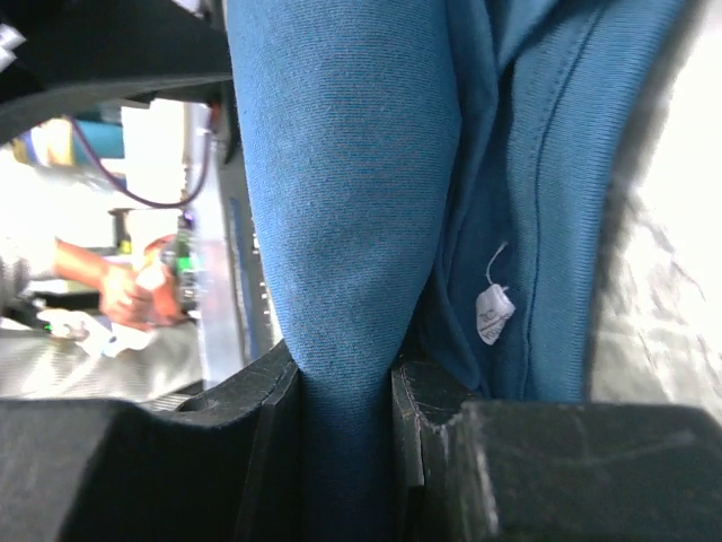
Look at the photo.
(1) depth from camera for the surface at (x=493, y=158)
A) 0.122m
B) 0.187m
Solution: A
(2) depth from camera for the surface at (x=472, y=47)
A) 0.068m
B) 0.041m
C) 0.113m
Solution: C
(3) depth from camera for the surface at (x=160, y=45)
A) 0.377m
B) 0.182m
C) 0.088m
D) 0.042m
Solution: B
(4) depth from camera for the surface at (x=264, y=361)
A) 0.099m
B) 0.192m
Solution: A
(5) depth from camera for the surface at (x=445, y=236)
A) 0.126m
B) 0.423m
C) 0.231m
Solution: A
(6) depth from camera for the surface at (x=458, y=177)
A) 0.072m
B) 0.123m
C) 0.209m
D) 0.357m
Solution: B
